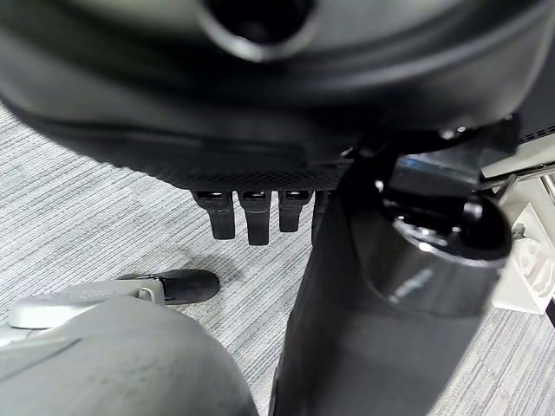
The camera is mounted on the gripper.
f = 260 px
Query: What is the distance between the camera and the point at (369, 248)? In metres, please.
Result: 0.063 m
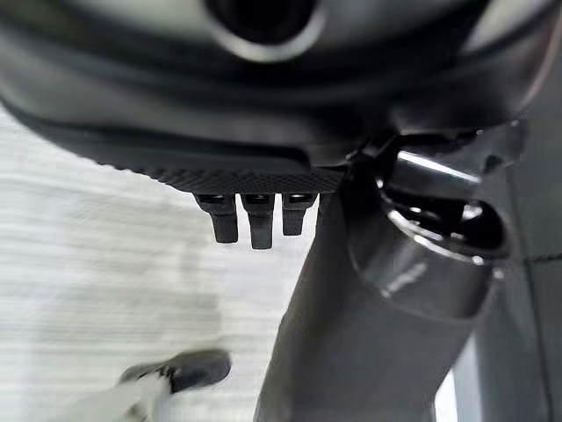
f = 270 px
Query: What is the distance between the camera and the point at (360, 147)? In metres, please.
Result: 0.064 m
